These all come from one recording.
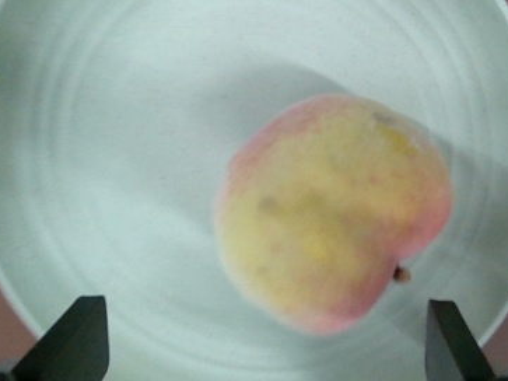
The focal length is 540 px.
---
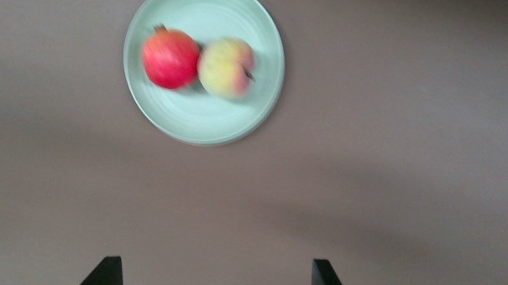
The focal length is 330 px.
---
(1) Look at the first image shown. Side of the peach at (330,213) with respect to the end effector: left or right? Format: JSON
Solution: {"answer": "right"}
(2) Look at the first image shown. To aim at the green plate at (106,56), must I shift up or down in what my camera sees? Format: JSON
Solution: {"answer": "up"}
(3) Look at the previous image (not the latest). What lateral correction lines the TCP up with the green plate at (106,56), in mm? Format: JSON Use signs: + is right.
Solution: {"right_mm": -72}
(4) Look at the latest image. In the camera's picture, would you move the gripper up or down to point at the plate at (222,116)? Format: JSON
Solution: {"answer": "up"}
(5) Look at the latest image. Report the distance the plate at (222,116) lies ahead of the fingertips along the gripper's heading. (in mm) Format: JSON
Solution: {"answer_mm": 334}
